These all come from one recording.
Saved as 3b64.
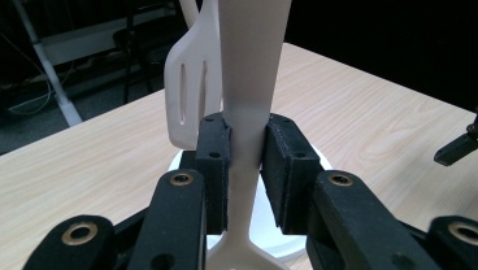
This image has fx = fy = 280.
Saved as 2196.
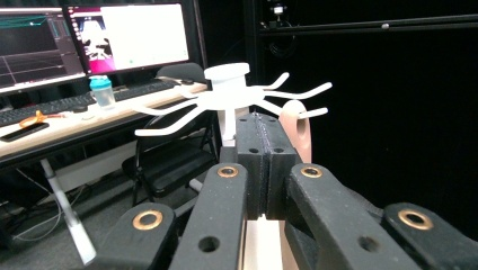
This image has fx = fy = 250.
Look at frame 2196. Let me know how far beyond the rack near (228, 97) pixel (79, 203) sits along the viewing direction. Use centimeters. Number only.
160.8

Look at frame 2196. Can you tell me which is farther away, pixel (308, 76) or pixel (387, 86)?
pixel (308, 76)

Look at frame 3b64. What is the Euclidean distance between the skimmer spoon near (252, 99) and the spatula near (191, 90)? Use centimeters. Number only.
13.5

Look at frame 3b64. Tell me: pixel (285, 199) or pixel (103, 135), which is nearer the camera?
pixel (285, 199)

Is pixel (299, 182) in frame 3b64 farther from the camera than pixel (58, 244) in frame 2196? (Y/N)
N

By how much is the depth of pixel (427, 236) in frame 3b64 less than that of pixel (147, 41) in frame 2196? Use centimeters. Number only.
146.1

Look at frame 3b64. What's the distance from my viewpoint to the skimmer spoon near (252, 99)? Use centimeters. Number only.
9.0

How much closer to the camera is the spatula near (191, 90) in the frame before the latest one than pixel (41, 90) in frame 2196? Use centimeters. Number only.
116.4

